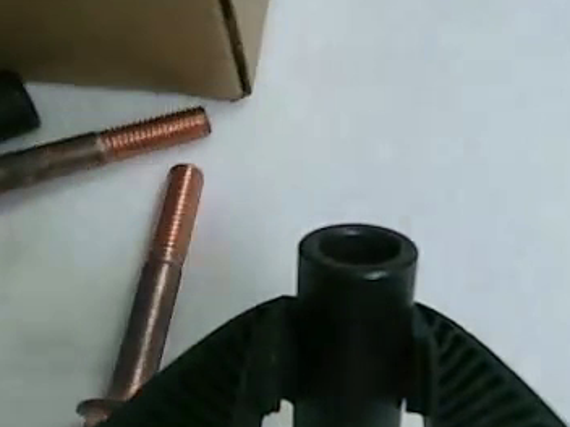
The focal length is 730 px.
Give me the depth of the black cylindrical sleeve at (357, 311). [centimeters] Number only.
12.0

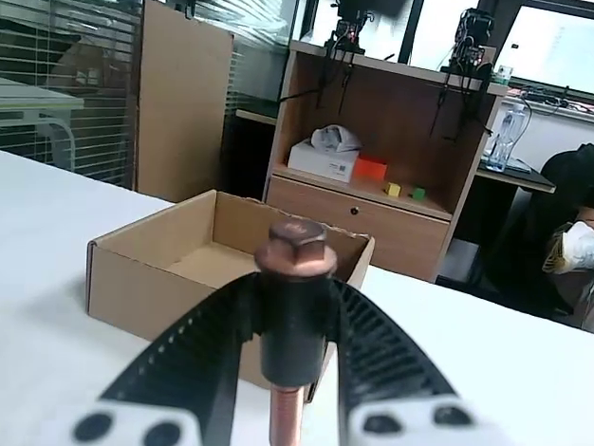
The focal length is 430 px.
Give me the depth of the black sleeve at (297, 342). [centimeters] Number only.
12.6

